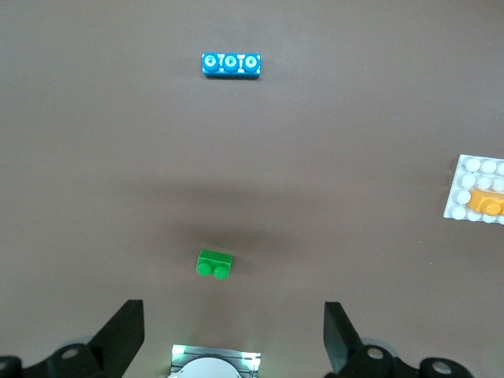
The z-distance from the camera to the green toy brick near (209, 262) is 58.2 cm.
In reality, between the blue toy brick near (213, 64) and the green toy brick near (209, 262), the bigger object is the blue toy brick.
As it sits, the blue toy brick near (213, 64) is 5.1 cm tall.
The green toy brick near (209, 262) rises 4.8 cm from the work surface.
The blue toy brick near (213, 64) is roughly 3.6 cm across.
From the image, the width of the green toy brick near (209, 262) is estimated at 4.4 cm.
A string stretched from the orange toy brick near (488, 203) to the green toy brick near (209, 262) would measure 53.6 cm.
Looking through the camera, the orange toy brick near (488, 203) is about 56.4 cm away.
